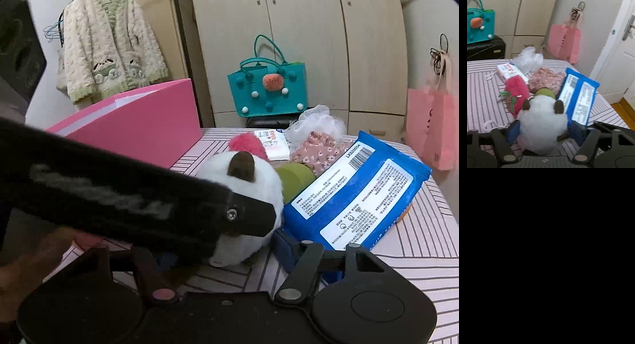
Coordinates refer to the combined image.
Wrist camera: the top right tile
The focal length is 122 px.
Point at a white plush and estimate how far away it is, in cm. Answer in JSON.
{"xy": [543, 121], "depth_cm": 13.1}
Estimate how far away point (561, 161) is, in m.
0.056
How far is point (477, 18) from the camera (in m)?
0.526
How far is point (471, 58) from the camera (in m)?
0.669
